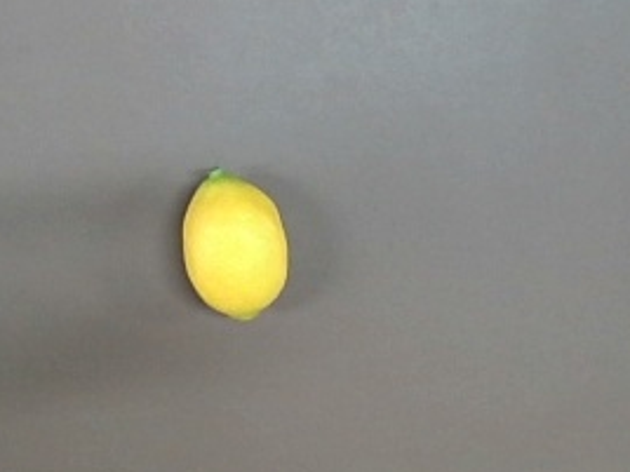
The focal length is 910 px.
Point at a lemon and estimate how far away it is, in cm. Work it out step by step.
Position in the image: (233, 228)
Endpoints: (236, 177), (236, 318)
Size in pixels = 318 − 177 = 141 px
Actual size ≈ 8.3 cm
Distance = focal length × actual size ÷ size in pixels = 910 × 8.3 ÷ 141 = 53.6 cm
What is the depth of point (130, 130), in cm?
56.4
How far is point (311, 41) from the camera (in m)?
0.557
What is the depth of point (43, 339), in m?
0.581
